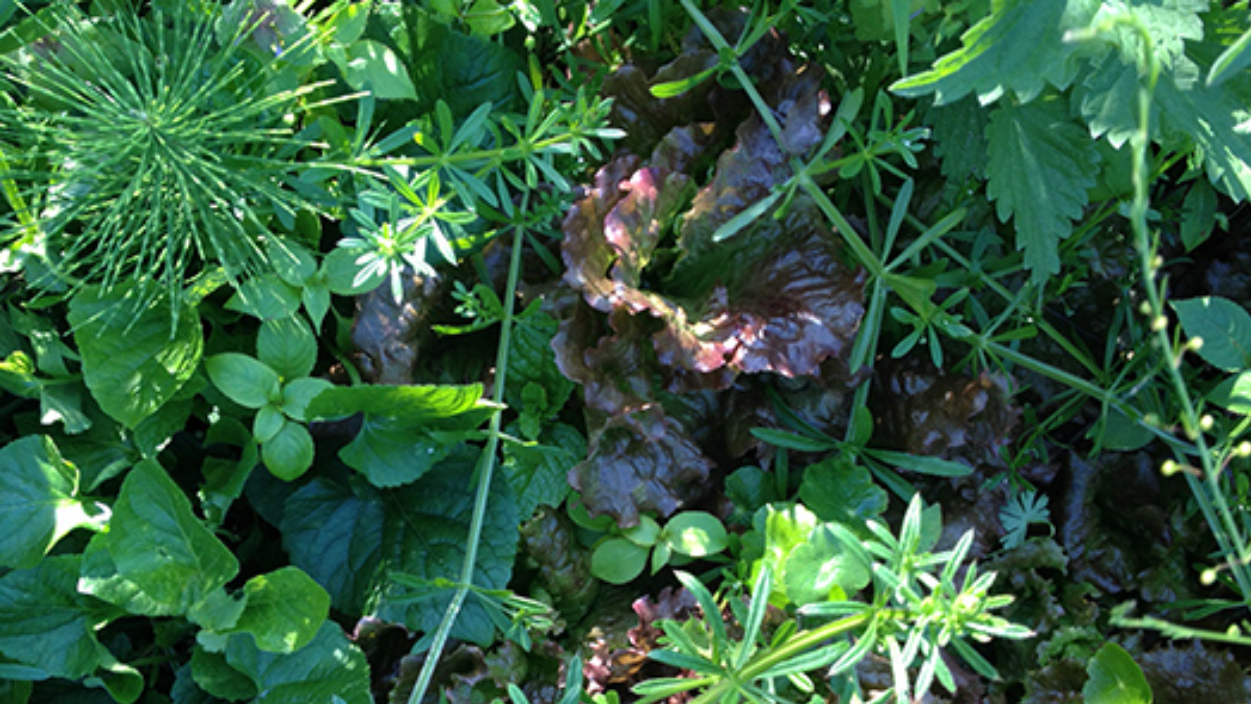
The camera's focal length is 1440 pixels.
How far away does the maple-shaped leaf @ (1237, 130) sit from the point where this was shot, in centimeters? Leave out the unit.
47.0

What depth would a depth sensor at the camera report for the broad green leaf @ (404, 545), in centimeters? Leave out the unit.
53.8

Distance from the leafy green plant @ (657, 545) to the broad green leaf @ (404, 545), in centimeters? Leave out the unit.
9.4

